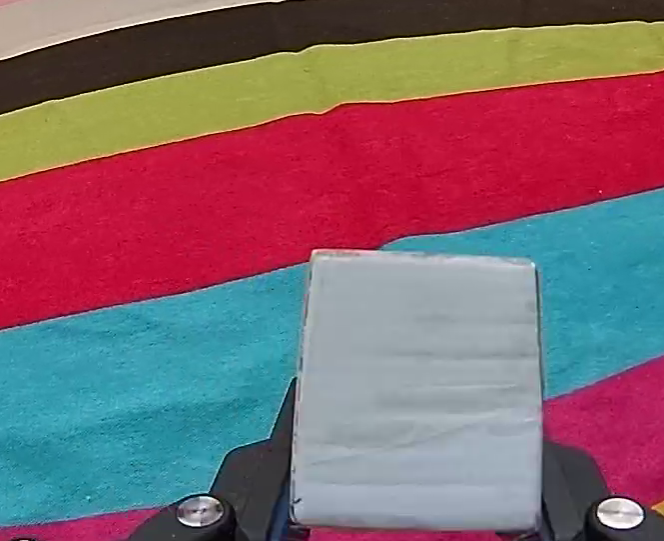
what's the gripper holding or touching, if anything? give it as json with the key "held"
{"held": "plain pale grey box"}
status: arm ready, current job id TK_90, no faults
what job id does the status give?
the job id is TK_90.
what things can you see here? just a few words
a plain pale grey box, striped cloth, black gripper
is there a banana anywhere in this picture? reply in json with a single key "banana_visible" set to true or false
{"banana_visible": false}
Work out how far the plain grey box at [415, 393] is from the camera's viewpoint. I need it in centimetres. Leave out the unit.
7.9
